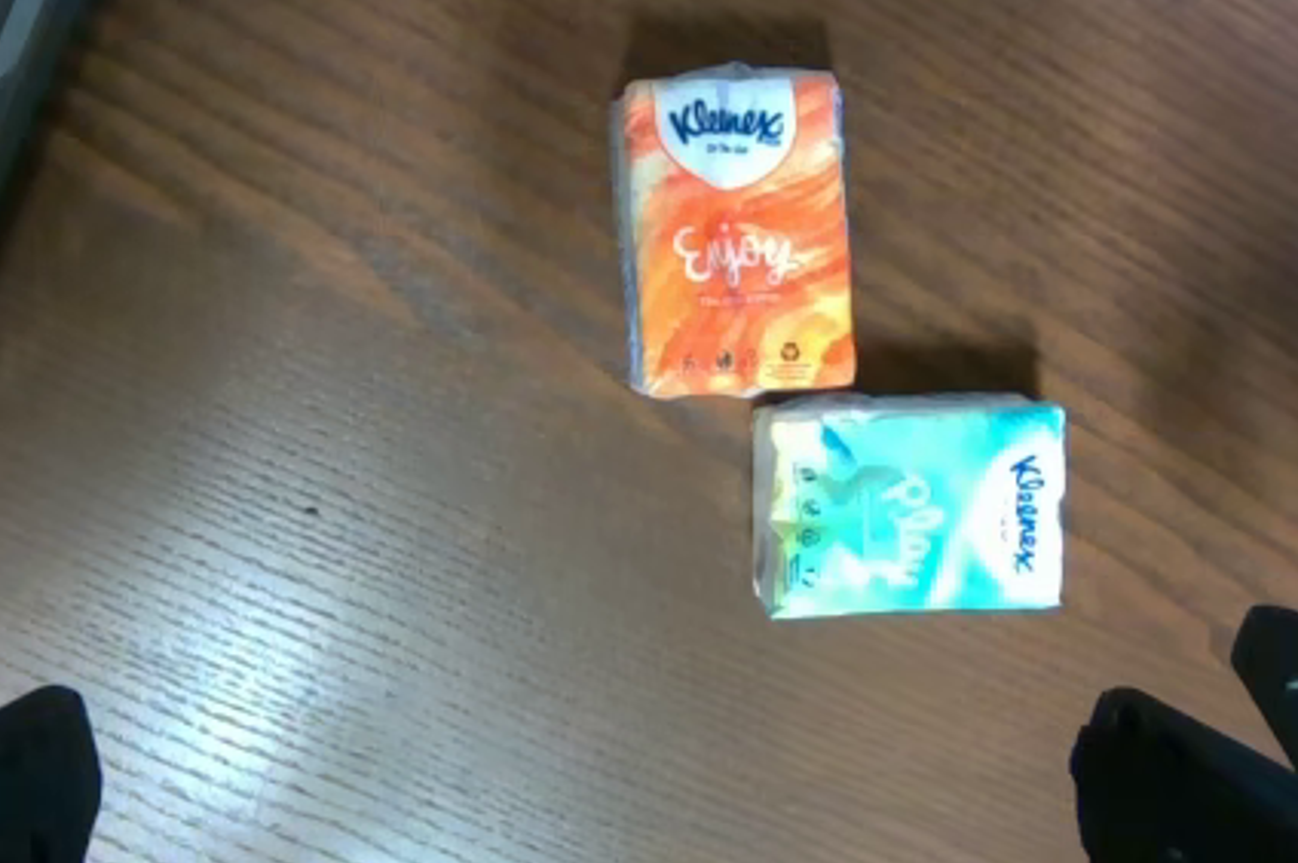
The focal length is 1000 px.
End to end, the orange Kleenex pack spans about 76 millimetres.
The longest measurement of the green packet is around 73 millimetres.
To grasp the green packet, the gripper must open about 51 millimetres.
